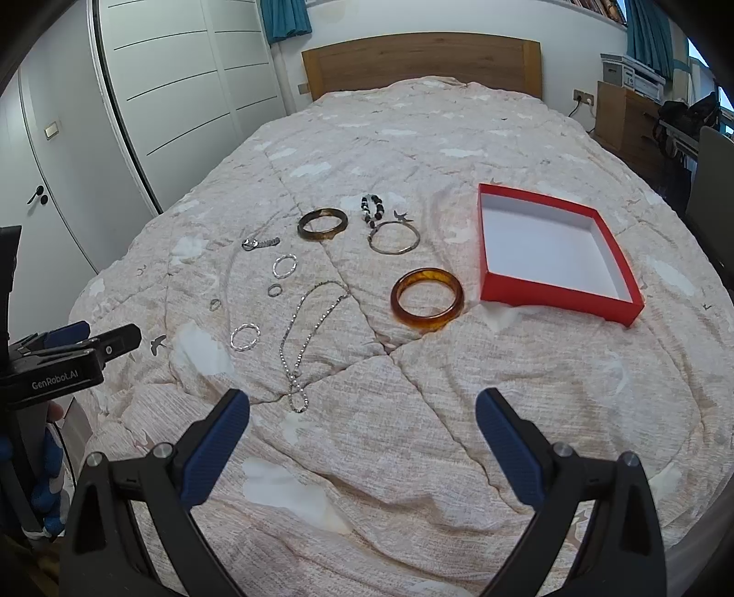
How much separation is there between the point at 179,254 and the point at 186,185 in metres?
0.92

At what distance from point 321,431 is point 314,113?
4.743 feet

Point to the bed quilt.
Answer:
(504, 391)

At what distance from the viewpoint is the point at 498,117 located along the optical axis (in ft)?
2.72

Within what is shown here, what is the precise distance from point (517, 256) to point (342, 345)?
240 millimetres

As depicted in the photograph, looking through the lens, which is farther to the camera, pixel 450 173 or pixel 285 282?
pixel 450 173

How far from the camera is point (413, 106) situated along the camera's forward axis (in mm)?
1000

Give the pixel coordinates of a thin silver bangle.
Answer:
[394,238]

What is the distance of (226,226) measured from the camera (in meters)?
0.47

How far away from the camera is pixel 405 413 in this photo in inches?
8.53

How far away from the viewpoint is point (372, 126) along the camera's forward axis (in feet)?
2.70

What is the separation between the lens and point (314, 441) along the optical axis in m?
0.21

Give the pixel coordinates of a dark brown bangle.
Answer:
(322,224)

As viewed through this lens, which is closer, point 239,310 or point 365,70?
point 239,310

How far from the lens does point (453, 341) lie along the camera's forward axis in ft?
0.81

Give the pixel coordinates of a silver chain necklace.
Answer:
(304, 335)

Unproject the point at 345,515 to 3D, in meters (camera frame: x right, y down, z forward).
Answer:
(-0.014, 0.156, 0.174)

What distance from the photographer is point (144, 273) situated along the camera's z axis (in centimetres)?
44.6

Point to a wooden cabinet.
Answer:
[624, 120]

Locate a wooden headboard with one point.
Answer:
(422,64)

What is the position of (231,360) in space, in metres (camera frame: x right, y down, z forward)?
(-0.146, 0.056, 0.287)

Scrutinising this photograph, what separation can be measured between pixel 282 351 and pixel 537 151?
809mm
